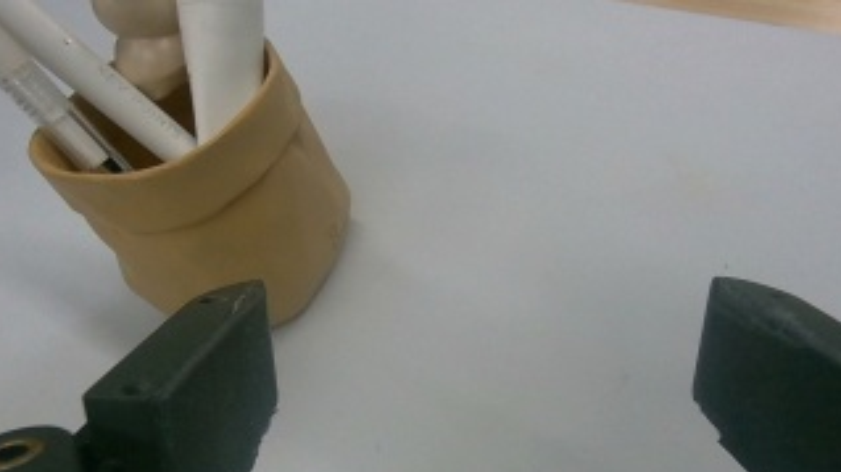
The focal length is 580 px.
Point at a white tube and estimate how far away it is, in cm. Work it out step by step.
Position in the image: (214, 61)
Endpoints: (188, 71), (262, 71)
Size in pixels = 262 - 188 = 74 px
True size: about 2.1 cm
Depth = focal length * true size / size in pixels = 580 * 2.1 / 74 = 16.5 cm
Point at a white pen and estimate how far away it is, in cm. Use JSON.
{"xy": [77, 67], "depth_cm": 16.6}
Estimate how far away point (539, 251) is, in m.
0.22
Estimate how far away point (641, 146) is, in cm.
24.7
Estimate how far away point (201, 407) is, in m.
0.07
